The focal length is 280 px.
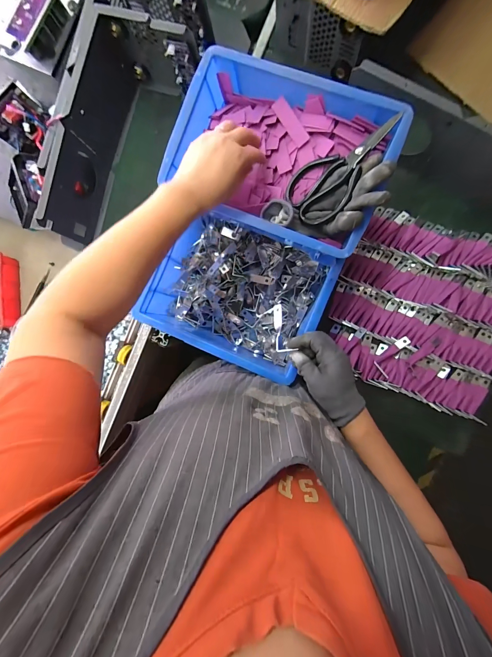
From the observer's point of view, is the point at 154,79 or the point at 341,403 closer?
the point at 341,403

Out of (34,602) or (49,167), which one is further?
(49,167)

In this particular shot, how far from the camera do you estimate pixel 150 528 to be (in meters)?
0.177

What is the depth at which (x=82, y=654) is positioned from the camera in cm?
12.8

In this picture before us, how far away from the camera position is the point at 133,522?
18.2cm

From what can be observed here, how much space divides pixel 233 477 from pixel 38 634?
0.435 ft

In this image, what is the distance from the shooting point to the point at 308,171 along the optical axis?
15.87 inches

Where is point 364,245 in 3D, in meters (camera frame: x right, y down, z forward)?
(0.239, -0.168, 0.559)

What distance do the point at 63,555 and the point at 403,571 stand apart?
0.772 feet

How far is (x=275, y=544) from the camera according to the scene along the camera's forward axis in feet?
0.635

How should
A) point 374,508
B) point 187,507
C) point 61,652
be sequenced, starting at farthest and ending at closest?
point 374,508, point 187,507, point 61,652

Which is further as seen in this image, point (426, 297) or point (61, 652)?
point (426, 297)

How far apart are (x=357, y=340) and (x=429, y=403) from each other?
0.179 metres

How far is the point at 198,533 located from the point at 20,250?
928 mm

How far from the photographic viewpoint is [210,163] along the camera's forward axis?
0.312m

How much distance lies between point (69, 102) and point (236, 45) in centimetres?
37.7

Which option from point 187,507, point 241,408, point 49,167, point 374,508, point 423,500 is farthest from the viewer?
point 49,167

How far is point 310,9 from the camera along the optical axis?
48.5 centimetres

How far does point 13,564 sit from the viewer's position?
135 mm

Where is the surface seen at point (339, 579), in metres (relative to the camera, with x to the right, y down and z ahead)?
(0.063, 0.169, 0.186)

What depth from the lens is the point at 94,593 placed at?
0.147 meters

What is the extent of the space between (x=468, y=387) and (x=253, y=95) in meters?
0.631

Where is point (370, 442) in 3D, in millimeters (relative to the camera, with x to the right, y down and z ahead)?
(167, 152, 371)
